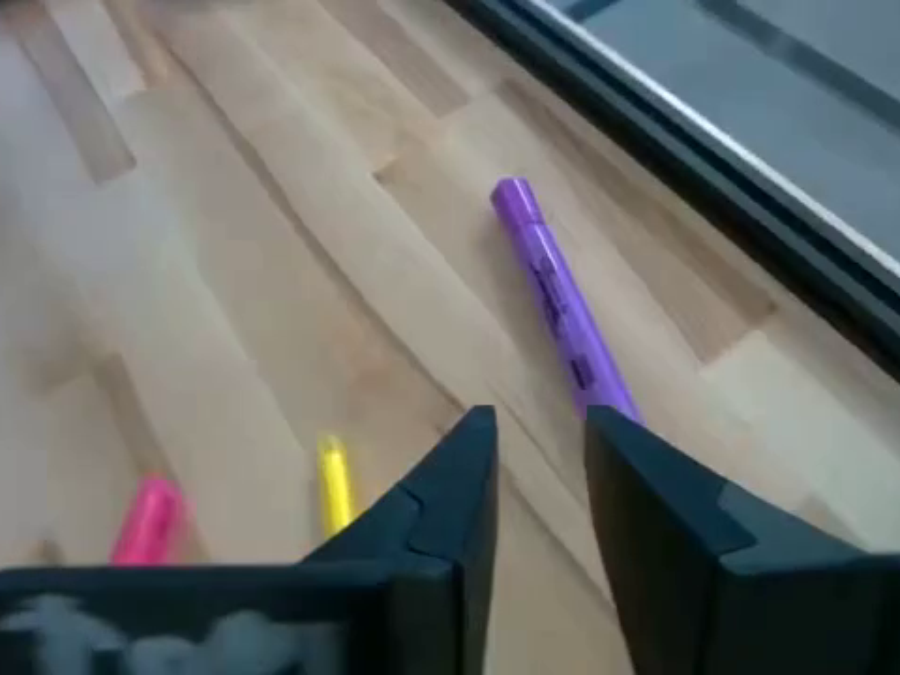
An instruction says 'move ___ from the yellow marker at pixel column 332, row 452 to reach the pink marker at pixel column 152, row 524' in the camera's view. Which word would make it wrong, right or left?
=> Right.
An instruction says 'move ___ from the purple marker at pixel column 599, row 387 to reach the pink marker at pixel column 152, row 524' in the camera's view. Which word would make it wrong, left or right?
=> Right.
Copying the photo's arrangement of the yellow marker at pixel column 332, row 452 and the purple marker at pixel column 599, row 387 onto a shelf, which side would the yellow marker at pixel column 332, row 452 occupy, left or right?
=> Left.
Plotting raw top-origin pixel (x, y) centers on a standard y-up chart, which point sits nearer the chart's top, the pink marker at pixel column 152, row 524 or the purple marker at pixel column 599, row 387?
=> The pink marker.
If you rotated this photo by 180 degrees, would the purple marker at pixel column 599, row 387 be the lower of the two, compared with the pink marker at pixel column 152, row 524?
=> Yes.
